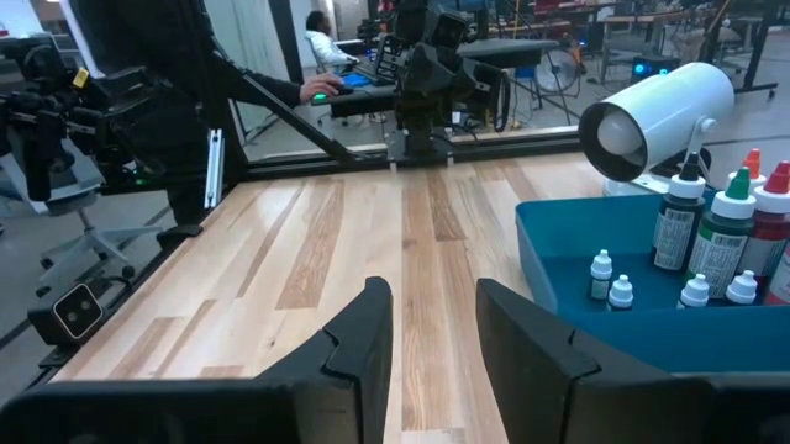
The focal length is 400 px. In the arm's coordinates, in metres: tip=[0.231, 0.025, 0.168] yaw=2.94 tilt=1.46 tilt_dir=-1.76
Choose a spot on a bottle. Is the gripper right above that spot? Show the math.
Bottle: at (728, 223)
Where the gripper would land: below the image
Error right in the image ≈ 0.261 m
Error up in the image ≈ 0.204 m
Image right, in the arm's axes = (cos(yaw), sin(yaw)) = (cos(2.94), sin(2.94)) = (-0.980, 0.200)
Image up, in the arm's axes = (-sin(yaw), cos(yaw)) = (-0.200, -0.980)
Move = error right × image right + error up × image up = 0.261 × (-0.980, 0.200) + 0.204 × (-0.200, -0.980) = (-0.297, -0.148) m
Goal = tip + move = (0.231, 0.025) + (-0.297, -0.148) = (-0.066, -0.123) m
Length of the move = √((-0.297)² + (-0.148)²) = 0.332 m
Lined up (within 0.02 m)? 0.332 ≥ 0.02, so no
